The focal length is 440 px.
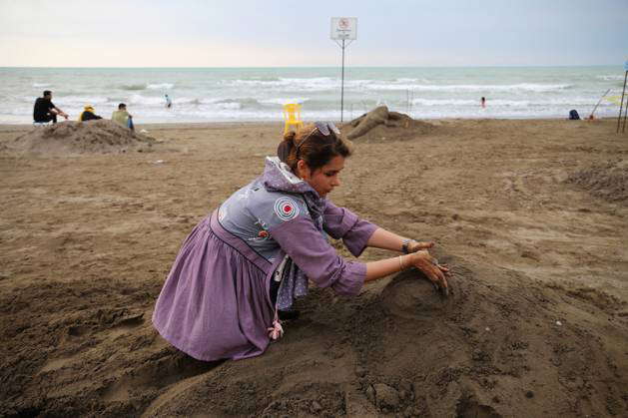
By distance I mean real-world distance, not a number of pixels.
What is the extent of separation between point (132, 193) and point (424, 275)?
14.4 ft

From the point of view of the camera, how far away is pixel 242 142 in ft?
31.6

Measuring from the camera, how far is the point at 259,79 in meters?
36.7

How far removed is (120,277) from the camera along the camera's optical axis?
3137mm

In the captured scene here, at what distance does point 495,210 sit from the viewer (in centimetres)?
457

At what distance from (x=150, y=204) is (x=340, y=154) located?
3.70m

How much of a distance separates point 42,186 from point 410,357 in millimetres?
5593

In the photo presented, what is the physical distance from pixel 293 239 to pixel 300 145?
39 cm

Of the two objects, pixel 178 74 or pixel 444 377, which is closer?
pixel 444 377

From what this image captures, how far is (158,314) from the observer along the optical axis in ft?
6.86

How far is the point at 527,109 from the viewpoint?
61.6 feet

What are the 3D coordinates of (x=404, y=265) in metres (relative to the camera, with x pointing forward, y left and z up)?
(1.87, -0.38, -0.24)

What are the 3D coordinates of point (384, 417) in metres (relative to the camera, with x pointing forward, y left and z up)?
(1.67, -0.27, -0.78)

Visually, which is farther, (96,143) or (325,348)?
(96,143)

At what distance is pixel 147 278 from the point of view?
3.13 metres

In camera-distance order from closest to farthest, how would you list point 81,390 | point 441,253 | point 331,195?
point 81,390 < point 441,253 < point 331,195

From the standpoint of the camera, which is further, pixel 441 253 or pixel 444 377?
pixel 441 253

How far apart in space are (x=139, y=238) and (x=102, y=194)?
1.85 m

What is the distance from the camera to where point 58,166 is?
23.0 feet

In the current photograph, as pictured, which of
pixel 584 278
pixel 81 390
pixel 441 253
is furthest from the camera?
pixel 584 278

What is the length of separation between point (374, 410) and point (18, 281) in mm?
2633

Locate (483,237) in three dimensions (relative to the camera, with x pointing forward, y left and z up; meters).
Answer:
(3.85, -1.47, -0.25)

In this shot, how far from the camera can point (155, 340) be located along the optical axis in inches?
91.1
